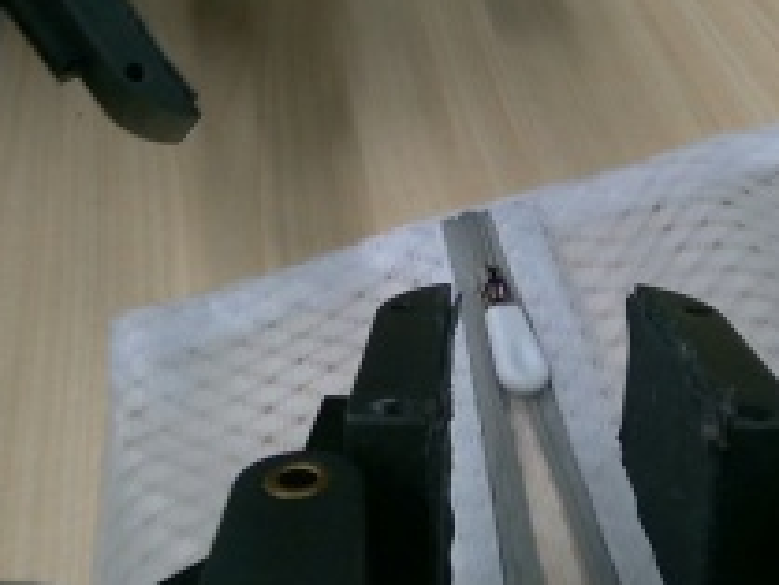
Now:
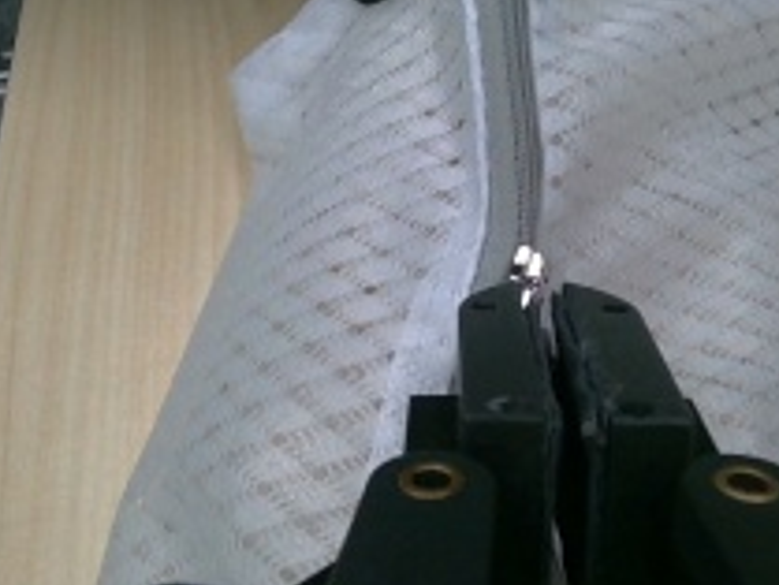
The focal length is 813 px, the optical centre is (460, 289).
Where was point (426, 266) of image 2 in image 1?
hidden
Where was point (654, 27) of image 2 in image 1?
moved
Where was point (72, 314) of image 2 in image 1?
[21, 478]
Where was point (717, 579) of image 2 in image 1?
on the gripper
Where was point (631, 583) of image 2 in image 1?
on the gripper
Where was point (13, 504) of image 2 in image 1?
out of view
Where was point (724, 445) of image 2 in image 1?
out of view
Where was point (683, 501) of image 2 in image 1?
on the gripper
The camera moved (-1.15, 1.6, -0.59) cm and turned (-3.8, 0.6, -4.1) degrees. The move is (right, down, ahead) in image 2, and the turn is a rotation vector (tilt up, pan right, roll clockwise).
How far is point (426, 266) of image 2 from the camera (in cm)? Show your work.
In image 1: hidden, so can't triangulate
Estimated depth ≈ 11.6 cm
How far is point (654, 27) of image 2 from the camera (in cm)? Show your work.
In image 1: it moved, so can't triangulate
Estimated depth ≈ 15.8 cm
